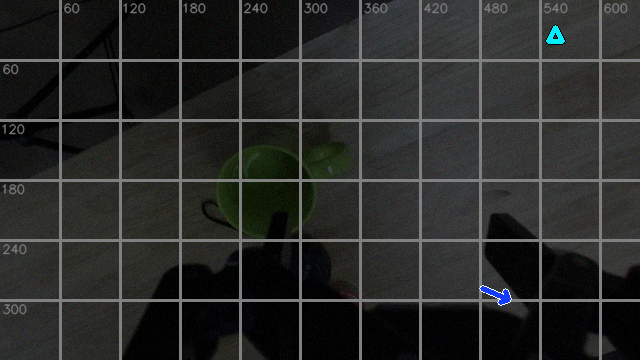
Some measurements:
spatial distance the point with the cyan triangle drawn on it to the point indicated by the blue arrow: 31 cm
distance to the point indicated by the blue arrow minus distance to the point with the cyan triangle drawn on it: 10 cm
